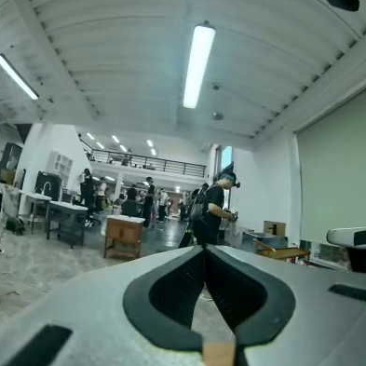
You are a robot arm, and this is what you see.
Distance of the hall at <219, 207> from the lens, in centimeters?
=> roughly 153.3cm
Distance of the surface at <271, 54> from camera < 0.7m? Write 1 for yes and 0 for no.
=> 0
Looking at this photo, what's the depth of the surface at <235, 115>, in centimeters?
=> roughly 235.7cm
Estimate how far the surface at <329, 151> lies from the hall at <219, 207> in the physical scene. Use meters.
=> roughly 1.703m
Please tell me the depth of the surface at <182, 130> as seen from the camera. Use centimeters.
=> roughly 292.0cm
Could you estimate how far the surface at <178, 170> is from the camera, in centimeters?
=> roughly 502.2cm
